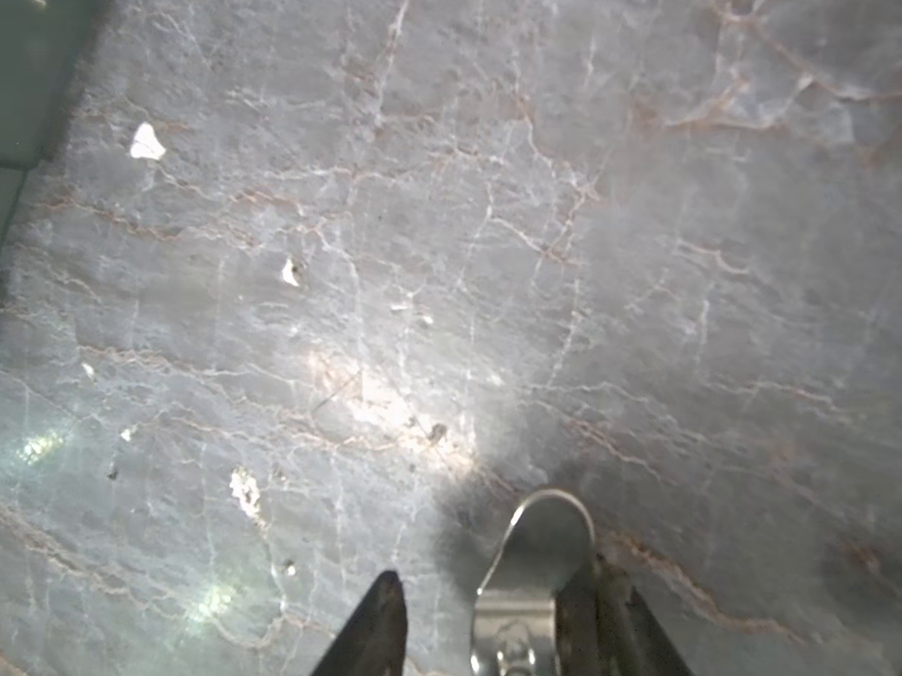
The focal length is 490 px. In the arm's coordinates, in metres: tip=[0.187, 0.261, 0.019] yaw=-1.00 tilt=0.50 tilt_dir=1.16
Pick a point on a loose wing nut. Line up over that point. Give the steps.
Loose wing nut: at (527, 602)
Spot straight below the gripper: (491, 599)
Gap right in the picture ≈ 0.009 m
Gap up in the picture ≈ 0.006 m
Picture right, in the arm's axes = (cos(yaw), sin(yaw)) = (cos(-1.00), sin(-1.00)) = (0.540, -0.841)
Picture up, in the arm's axes = (-sin(yaw), cos(yaw)) = (0.841, 0.540)
Move = gap right * picture right + gap up * picture up = 0.009 * (0.540, -0.841) + 0.006 * (0.841, 0.540) = (0.010, -0.004) m
Goal = tip + move = (0.187, 0.261) + (0.010, -0.004) = (0.197, 0.257) m
Distance to move = sqrt(0.010^2 + (-0.004)^2) = 0.011 m
Lined up already (within 0.02 m)? 0.011 < 0.02, so yes
